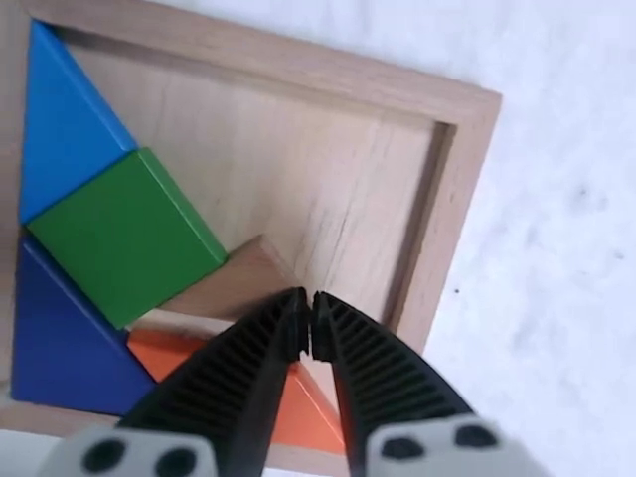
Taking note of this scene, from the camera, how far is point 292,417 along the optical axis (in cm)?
13.0

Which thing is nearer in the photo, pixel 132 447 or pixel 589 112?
pixel 132 447

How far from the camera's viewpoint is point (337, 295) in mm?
128

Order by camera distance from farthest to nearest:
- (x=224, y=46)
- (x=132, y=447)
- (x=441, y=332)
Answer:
(x=441, y=332)
(x=224, y=46)
(x=132, y=447)

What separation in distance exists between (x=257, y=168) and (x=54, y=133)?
4.7 centimetres

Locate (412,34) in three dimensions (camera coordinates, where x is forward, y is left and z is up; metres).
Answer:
(0.111, -0.021, 0.051)

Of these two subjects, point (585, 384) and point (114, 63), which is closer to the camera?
point (114, 63)

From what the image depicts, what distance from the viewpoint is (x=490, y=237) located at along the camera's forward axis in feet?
0.416

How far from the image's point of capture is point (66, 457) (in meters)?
0.069

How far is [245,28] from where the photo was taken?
0.338 feet

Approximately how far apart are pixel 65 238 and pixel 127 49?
4.8cm

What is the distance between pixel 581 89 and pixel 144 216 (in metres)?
0.116

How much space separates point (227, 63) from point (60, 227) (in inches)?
2.22

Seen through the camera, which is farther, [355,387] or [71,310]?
[71,310]

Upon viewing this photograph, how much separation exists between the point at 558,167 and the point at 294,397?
98mm

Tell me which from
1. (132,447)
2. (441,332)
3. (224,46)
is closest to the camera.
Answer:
(132,447)

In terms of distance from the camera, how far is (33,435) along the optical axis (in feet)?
0.445

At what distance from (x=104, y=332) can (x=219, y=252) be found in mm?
37

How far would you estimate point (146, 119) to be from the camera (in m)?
0.112

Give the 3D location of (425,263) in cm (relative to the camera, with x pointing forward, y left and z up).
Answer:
(12.1, -2.6, -0.7)

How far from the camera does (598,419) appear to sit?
14.6 cm

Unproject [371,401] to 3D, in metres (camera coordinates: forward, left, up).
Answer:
(0.086, -0.008, -0.031)

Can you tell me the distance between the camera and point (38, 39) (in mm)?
98
